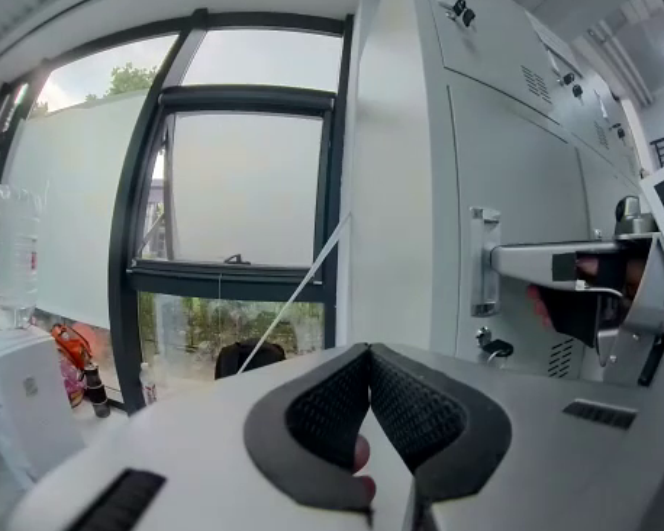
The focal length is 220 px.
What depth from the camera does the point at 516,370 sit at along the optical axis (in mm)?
189

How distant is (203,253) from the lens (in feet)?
3.182

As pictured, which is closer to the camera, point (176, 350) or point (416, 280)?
point (416, 280)

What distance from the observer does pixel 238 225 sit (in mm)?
966

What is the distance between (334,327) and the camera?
2.763 ft

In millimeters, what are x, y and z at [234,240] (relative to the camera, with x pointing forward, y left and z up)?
(973, 448, 108)

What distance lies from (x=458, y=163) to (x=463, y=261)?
9.8 centimetres

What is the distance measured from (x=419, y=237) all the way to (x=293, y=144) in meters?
0.950

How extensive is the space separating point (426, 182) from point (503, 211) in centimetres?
9.5

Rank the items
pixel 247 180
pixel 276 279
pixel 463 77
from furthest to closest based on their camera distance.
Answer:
pixel 247 180 > pixel 276 279 > pixel 463 77

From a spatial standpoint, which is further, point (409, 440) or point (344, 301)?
point (344, 301)

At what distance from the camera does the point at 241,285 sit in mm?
833

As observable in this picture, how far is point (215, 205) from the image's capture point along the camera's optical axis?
946 mm

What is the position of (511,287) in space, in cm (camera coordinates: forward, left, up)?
(18.5, -18.5, -2.9)

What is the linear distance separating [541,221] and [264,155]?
1.040 meters

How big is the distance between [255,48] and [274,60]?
0.537 feet

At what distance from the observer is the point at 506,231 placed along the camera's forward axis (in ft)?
0.603

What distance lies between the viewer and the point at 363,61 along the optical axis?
48.1 cm

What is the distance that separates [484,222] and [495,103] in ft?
0.547

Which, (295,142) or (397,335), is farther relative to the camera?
(295,142)

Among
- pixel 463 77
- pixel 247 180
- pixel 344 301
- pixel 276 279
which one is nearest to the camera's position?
pixel 463 77

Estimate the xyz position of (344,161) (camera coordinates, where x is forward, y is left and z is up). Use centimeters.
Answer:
(78.5, -4.1, 39.9)

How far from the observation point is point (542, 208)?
19.0 cm
